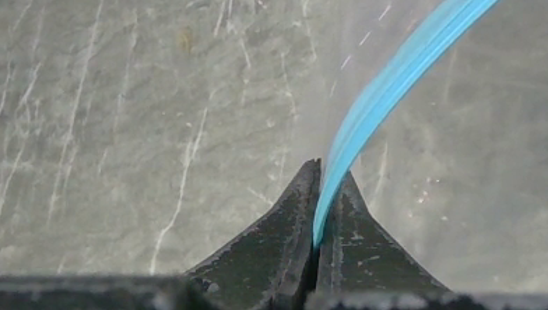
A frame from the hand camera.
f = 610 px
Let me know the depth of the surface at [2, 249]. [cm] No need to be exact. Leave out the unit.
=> 50
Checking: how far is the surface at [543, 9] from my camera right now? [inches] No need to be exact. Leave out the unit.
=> 13
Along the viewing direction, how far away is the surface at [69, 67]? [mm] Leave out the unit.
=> 466
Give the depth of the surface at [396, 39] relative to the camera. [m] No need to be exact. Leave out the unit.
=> 0.35
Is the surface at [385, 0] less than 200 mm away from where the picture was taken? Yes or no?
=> no
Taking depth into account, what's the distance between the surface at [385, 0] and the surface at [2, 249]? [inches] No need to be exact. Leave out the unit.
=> 14
